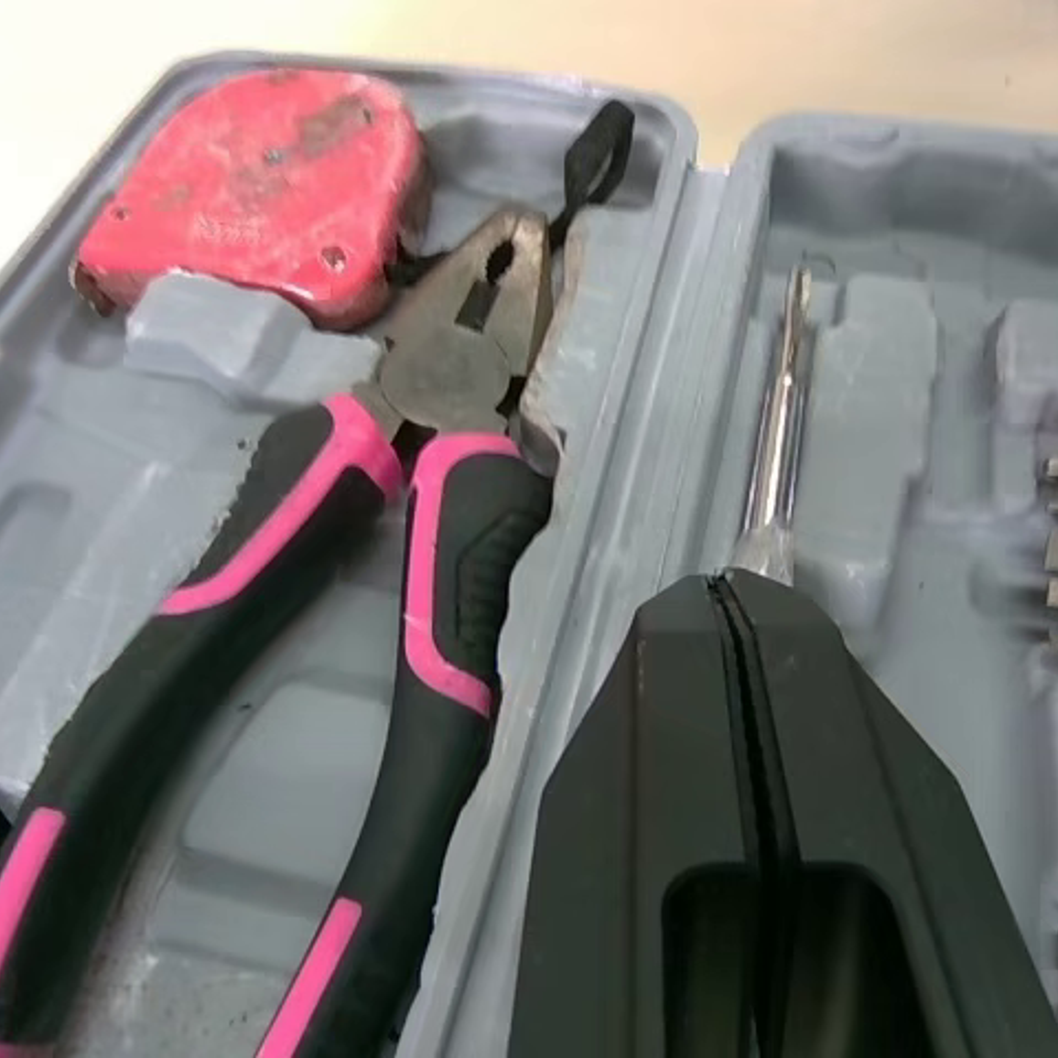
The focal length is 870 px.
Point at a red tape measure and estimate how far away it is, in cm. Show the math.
Position in the image: (254, 199)
Edge pixels: (123, 180), (406, 204)
Span in pixels = √((406 − 123)² + (204 − 180)²) = 284 px
Actual span ≈ 5.5 cm
Depth = focal length × actual span / span in pixels = 870 × 5.5 / 284 = 16.8 cm
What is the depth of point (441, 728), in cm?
11.2
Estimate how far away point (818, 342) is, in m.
0.147
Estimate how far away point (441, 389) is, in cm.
14.2
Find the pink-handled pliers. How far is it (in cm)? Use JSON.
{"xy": [325, 554], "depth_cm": 12.8}
